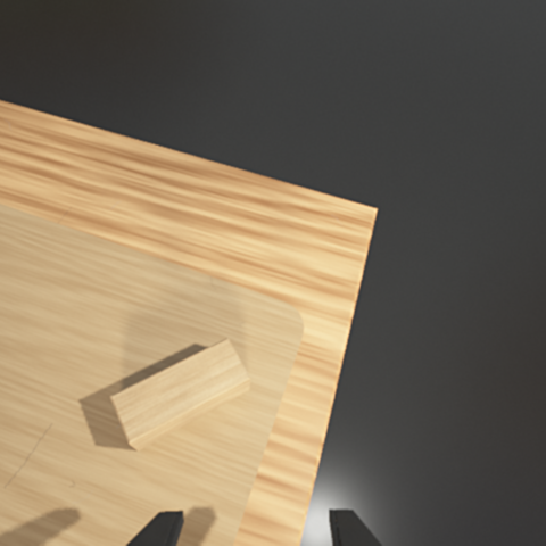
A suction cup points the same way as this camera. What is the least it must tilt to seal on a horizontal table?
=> 29 deg
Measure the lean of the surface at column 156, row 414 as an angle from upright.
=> 90 deg
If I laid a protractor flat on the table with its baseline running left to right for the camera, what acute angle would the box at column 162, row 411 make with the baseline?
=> 30 deg
